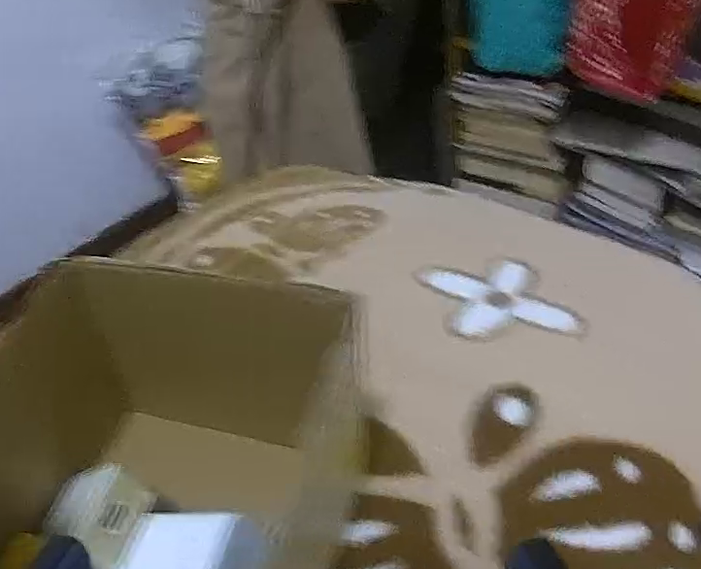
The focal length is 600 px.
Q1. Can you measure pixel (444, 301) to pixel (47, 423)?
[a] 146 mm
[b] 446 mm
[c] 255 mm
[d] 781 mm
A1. [c]

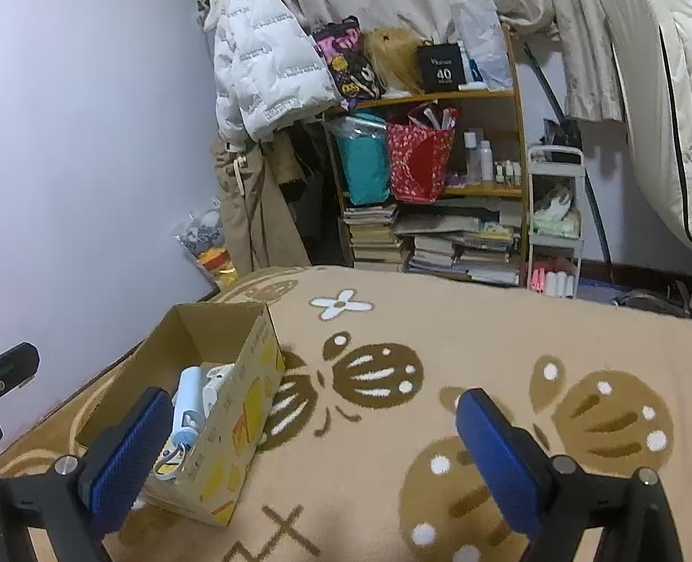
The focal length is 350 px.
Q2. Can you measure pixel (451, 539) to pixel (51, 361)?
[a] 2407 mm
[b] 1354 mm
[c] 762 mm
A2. [b]

